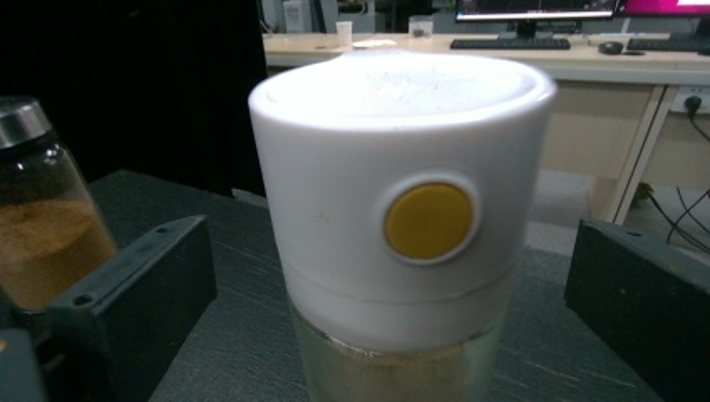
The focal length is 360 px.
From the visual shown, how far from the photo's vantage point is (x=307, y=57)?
155.8cm

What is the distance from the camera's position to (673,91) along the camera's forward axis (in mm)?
1105

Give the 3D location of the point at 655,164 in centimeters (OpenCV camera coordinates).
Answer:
(102.7, -12.7, 122.6)

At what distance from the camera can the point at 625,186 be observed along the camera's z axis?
1295mm

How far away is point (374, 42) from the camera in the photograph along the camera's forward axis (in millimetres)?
1698

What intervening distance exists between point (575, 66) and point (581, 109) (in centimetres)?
15.8

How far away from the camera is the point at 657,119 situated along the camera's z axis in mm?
1156

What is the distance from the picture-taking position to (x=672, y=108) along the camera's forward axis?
112.9 centimetres

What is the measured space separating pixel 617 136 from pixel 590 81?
0.216 meters

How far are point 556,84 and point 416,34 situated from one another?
787mm

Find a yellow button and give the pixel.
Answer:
[429,220]

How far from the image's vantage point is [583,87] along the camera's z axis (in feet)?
3.971

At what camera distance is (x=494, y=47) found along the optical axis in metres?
1.386

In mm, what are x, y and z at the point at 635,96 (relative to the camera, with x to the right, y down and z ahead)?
(905, -341, 1157)

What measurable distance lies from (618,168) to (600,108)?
0.236 meters
